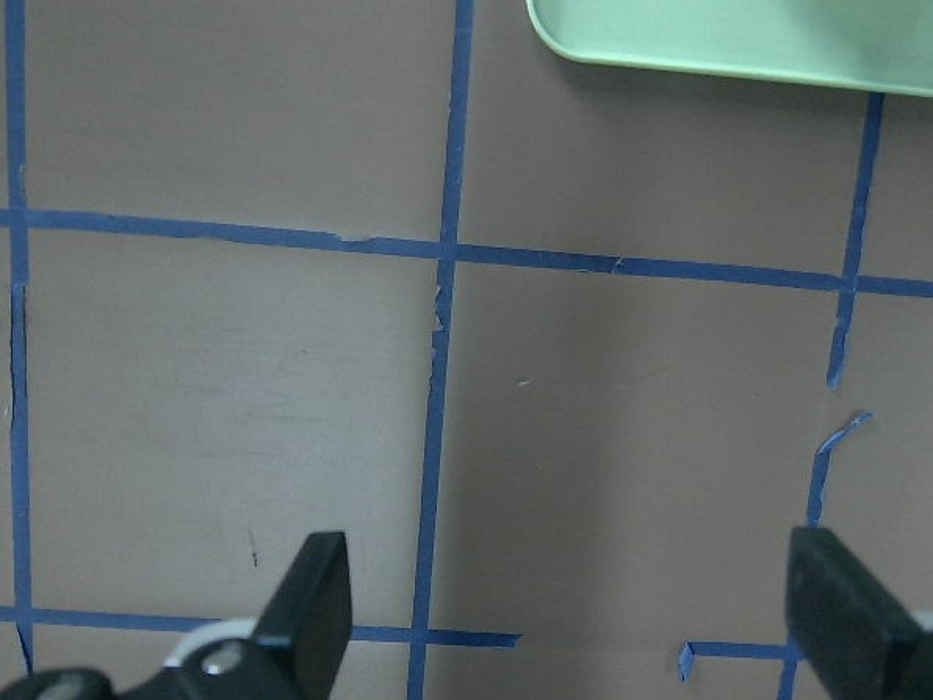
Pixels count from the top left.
[request] does the gripper need to shift left to line up with the green tray at (703, 41)
True or false?
[reply] false
[request] Up or down, going by the wrist camera, to point the end effector at the green tray at (703, 41)?
[reply] up
[request] Distance the end effector must still advance to draw level with the green tray at (703, 41)? [cm]
[reply] 29.2 cm
